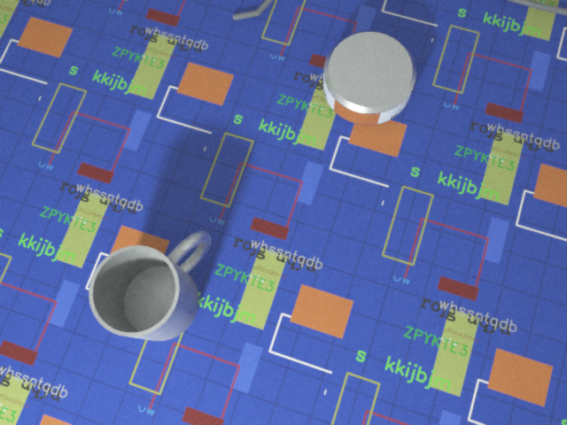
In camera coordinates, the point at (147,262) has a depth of 50.7 centimetres.
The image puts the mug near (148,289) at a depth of 52.3 centimetres.
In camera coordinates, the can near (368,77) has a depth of 53.3 centimetres.
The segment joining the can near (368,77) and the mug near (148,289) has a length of 27.8 centimetres.
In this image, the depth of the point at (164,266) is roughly 52.8 centimetres.
